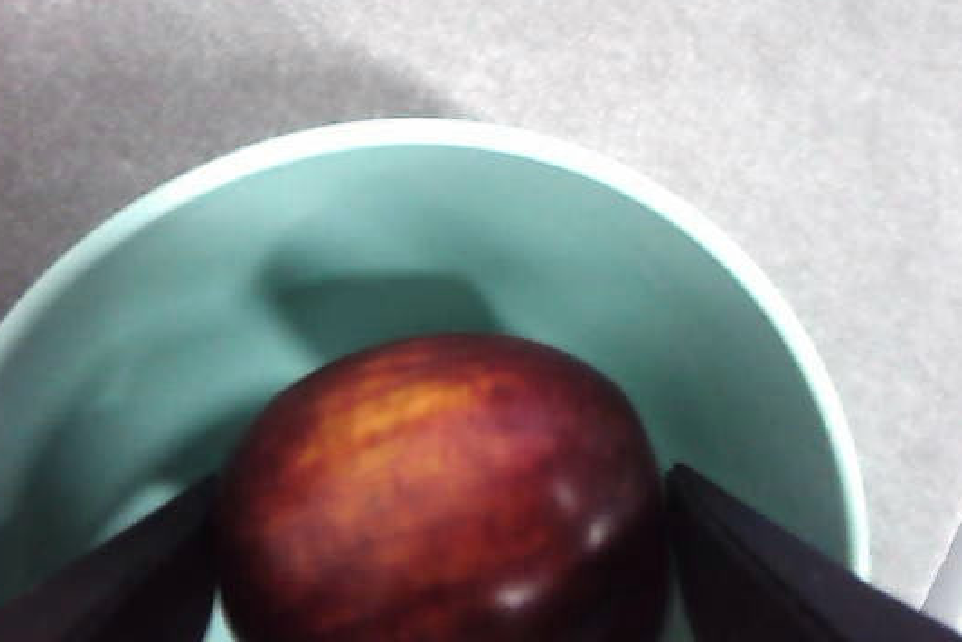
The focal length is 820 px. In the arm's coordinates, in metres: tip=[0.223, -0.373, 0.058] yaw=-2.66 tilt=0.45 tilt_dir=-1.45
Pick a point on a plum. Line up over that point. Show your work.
Plum: at (442, 528)
Spot straight below the gripper: (458, 492)
Gap right in the image ≈ -0.007 m
Gap up in the image ≈ 0.001 m
Image right, in the arm's axes = (cos(yaw), sin(yaw)) = (cos(-2.66), sin(-2.66)) = (-0.886, -0.463)
Image up, in the arm's axes = (-sin(yaw), cos(yaw)) = (0.463, -0.886)
Move = gap right · image right + gap up · image up = -0.007 · (-0.886, -0.463) + 0.001 · (0.463, -0.886) = (0.007, 0.002) m
Target = tip + move = (0.223, -0.373) + (0.007, 0.002) = (0.230, -0.371) m
Length of the move = √(0.007² + 0.002²) = 0.007 m
Lined up before moving (within 0.02 m)? 0.007 < 0.02, so yes
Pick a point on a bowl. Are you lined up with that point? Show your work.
Bowl: at (404, 152)
Spot straight below the gripper: (458, 492)
Gap right in the image ≈ -0.011 m
Gap up in the image ≈ 0.046 m
Image right, in the arm's axes = (cos(yaw), sin(yaw)) = (cos(-2.66), sin(-2.66)) = (-0.886, -0.463)
Image up, in the arm's axes = (-sin(yaw), cos(yaw)) = (0.463, -0.886)
Move = gap right · image right + gap up · image up = -0.011 · (-0.886, -0.463) + 0.046 · (0.463, -0.886) = (0.031, -0.036) m
Target = tip + move = (0.223, -0.373) + (0.031, -0.036) = (0.254, -0.409) m
Length of the move = √(0.031² + (-0.036)²) = 0.048 m
Lined up (within 0.02 m)? 0.048 ≥ 0.02, so no
